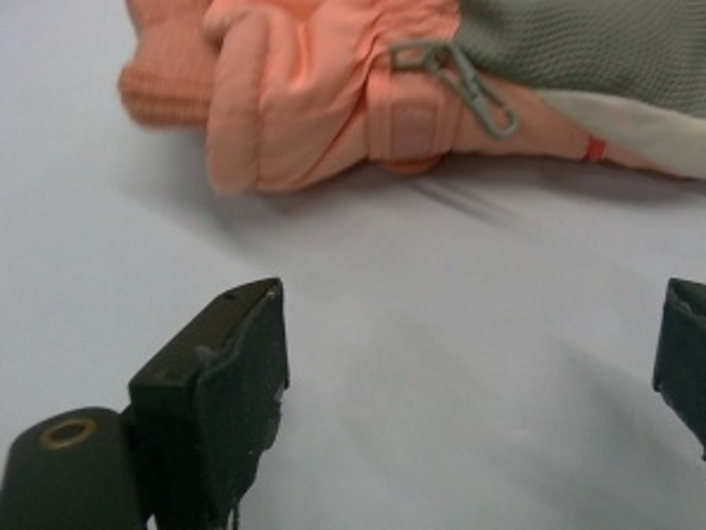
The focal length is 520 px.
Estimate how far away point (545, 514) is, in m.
0.115
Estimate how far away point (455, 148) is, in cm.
15.6
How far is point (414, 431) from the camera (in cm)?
12.4
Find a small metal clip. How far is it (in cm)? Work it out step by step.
Position in the image: (436, 53)
Opposite edges: (404, 42), (516, 119)
Span in pixels = √((516 − 404)² + (119 − 42)²) = 136 px
Actual span ≈ 3.7 cm
Distance = focal length × actual span / span in pixels = 520 × 3.7 / 136 = 14.1 cm
